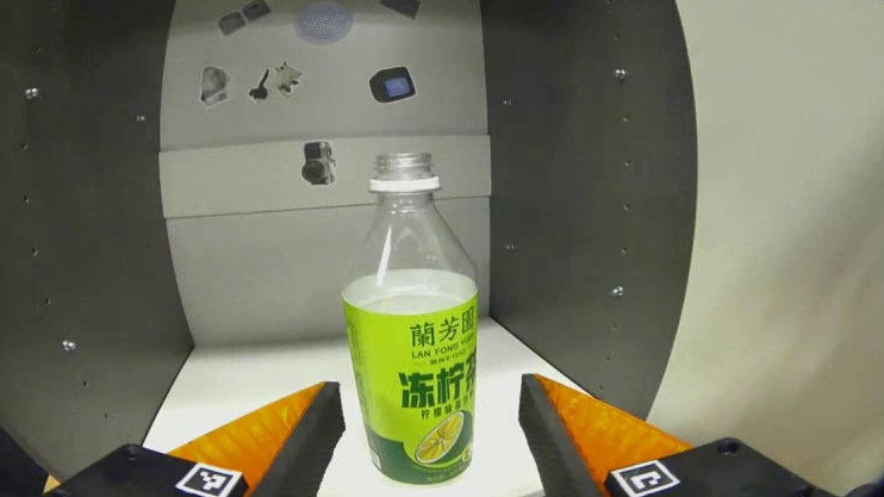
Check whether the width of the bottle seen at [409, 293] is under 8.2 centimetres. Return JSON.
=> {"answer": true}
